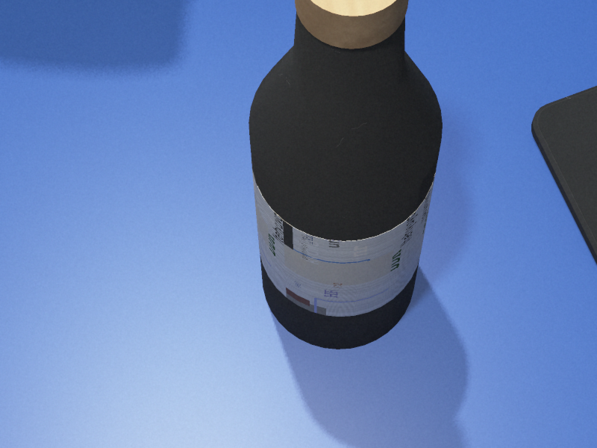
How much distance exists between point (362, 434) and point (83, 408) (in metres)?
0.107

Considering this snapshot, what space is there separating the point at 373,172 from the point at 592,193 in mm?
181

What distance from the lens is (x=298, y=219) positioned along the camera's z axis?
47.8 centimetres

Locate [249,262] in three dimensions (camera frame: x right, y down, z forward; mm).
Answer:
(-19, 15, 604)

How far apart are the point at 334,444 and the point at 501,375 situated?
0.070 metres

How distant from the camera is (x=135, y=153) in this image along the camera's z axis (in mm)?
622

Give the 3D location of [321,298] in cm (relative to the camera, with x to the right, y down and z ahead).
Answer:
(0.8, 2.6, 53.8)

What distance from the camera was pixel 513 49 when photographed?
2.095 ft

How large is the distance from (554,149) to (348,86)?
21.5 centimetres

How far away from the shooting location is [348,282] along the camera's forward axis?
520 mm

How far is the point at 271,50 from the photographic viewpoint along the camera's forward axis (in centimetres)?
63.9

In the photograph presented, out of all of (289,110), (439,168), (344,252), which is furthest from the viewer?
(439,168)

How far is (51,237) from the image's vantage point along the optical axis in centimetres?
60.9

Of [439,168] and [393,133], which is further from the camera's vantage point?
[439,168]

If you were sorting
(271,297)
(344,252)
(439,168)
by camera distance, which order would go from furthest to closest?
(439,168) → (271,297) → (344,252)

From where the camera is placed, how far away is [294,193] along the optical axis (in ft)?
1.518

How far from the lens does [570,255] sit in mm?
604

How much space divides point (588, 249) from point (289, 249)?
0.153 m

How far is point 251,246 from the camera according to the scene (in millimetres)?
607

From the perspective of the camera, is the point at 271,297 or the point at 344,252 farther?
the point at 271,297

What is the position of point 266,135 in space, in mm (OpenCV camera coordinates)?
(-10, -27, 460)

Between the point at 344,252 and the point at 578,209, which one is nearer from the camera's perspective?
the point at 344,252

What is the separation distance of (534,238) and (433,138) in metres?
0.155
